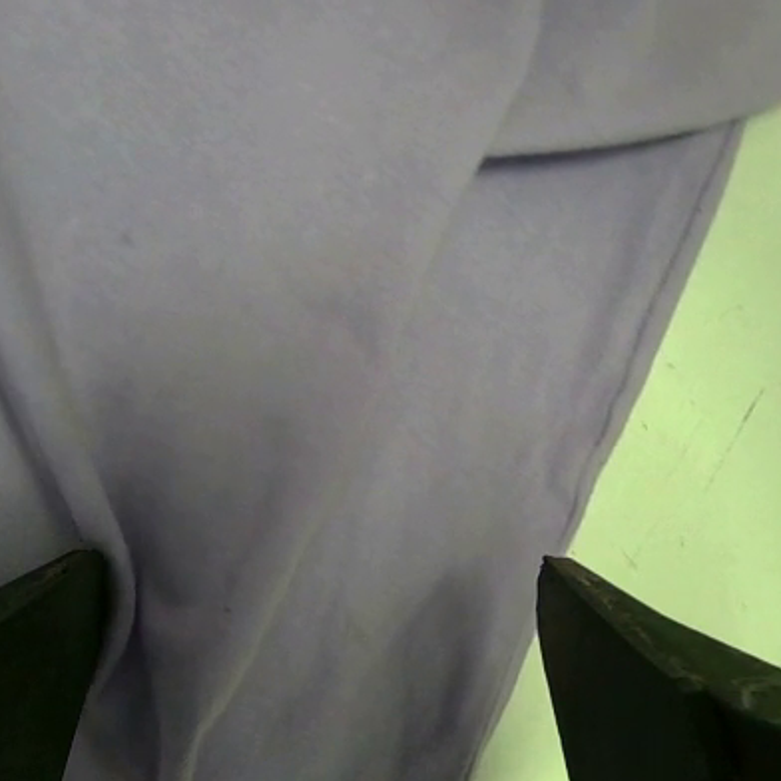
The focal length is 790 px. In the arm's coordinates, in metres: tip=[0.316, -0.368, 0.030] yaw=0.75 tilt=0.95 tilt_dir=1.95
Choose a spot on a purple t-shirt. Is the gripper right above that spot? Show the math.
Purple t-shirt: at (279, 297)
Going straight down, the gripper lands at: (285, 564)
Offset right in the picture: about -0.002 m
Offset up in the picture: about 0.055 m
Picture right, in the arm's axes = (cos(yaw), sin(yaw)) = (cos(0.75), sin(0.75)) = (0.732, 0.682)
Picture up, in the arm's axes = (-sin(yaw), cos(yaw)) = (-0.682, 0.732)
Move = offset right * picture right + offset up * picture up = -0.002 * (0.732, 0.682) + 0.055 * (-0.682, 0.732) = (-0.039, 0.039) m
Goal = tip + move = (0.316, -0.368) + (-0.039, 0.039) = (0.277, -0.329) m
Distance to move = sqrt((-0.039)^2 + 0.039^2) = 0.055 m
Lined up (within 0.02 m)? 0.055 >= 0.02, so no
